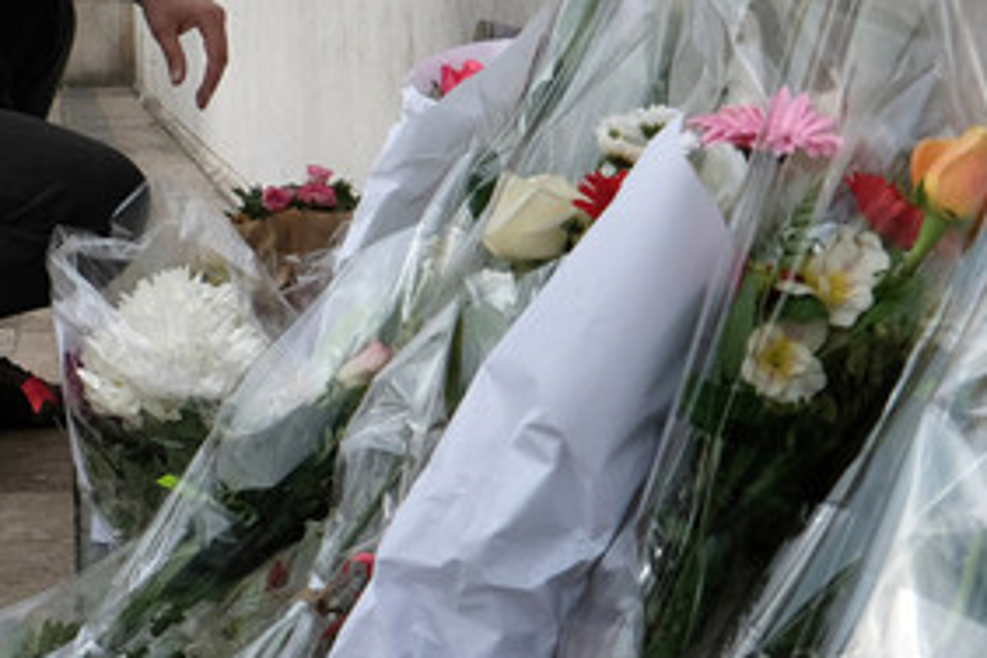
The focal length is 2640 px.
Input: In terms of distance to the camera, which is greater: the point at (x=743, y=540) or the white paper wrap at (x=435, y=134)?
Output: Ranking the point at (x=743, y=540) and the white paper wrap at (x=435, y=134) by depth, the farther comes out as the white paper wrap at (x=435, y=134).
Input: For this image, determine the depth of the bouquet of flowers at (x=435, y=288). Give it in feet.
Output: The bouquet of flowers at (x=435, y=288) has a depth from the camera of 4.5 ft.
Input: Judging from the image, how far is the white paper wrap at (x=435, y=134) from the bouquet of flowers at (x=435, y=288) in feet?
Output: The real-world distance between the white paper wrap at (x=435, y=134) and the bouquet of flowers at (x=435, y=288) is approximately 0.5 ft.
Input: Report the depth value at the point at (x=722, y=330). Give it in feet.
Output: The point at (x=722, y=330) has a depth from the camera of 3.9 ft.
